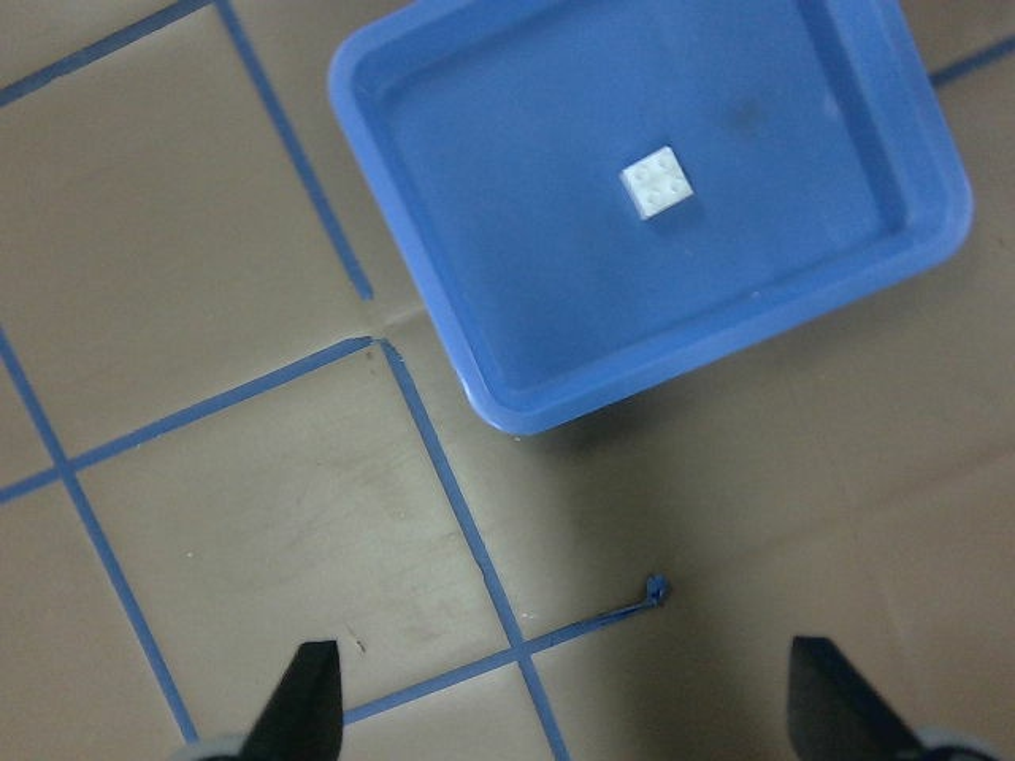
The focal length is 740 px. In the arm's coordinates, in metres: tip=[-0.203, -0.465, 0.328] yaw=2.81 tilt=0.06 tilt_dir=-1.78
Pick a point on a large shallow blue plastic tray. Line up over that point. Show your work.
Large shallow blue plastic tray: at (495, 118)
Where the gripper would land: (538, 443)
Error right in the image ≈ -0.023 m
Error up in the image ≈ 0.212 m
Image right, in the arm's axes = (cos(yaw), sin(yaw)) = (cos(2.81), sin(2.81)) = (-0.946, 0.326)
Image up, in the arm's axes = (-sin(yaw), cos(yaw)) = (-0.326, -0.946)
Move = error right · image right + error up · image up = -0.023 · (-0.946, 0.326) + 0.212 · (-0.326, -0.946) = (-0.047, -0.208) m
Goal = tip + move = (-0.203, -0.465) + (-0.047, -0.208) = (-0.250, -0.673) m
Length of the move = √((-0.047)² + (-0.208)²) = 0.213 m
Lined up already (within 0.02 m)? 0.213 ≥ 0.02, so no
